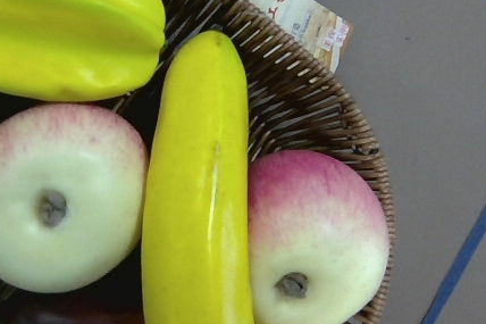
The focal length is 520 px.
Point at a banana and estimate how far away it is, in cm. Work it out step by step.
Position in the image: (194, 247)
Endpoints: (146, 200), (246, 195)
Size in pixels = sqrt((246 - 146)**2 + (200 - 195)**2) = 100 px
Actual size ~ 3.9 cm
Depth = focal length * actual size / size in pixels = 520 * 3.9 / 100 = 20.3 cm
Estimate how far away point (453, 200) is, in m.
0.327
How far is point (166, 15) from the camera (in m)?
0.259
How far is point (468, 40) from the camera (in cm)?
32.6
